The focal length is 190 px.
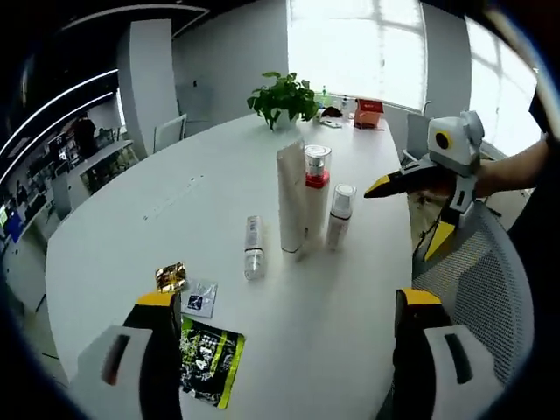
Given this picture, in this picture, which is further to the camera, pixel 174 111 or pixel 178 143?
pixel 174 111

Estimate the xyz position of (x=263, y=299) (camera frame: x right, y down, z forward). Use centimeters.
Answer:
(-2.9, 12.9, 24.3)

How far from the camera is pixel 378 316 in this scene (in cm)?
20.7

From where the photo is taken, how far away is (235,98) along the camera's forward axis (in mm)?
2449

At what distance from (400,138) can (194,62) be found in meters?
3.490

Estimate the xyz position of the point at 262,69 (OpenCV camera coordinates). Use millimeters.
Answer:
(-299, -1967, 2040)

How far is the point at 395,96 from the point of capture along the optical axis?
1.647 m

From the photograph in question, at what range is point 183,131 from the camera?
4.071 feet

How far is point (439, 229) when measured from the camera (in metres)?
0.130

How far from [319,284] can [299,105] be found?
84.4cm

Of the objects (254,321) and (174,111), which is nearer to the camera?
(254,321)

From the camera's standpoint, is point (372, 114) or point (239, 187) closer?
point (239, 187)

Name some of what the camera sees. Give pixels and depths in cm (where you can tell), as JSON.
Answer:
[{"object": "potted green plant", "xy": [283, 96], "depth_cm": 78.0}, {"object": "white tube", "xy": [290, 199], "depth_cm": 20.9}, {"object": "small pump bottle", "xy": [338, 215], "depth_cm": 25.2}, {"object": "red box", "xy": [370, 114], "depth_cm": 100.3}, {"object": "grey mesh chair", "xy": [478, 279]}, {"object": "slim clear bottle", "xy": [254, 248]}]

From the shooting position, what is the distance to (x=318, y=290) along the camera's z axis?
0.829 ft

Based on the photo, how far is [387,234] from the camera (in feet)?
1.094

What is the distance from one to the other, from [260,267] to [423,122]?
1795 mm

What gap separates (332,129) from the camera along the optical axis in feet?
3.276

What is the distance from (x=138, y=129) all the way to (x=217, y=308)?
2.836 m
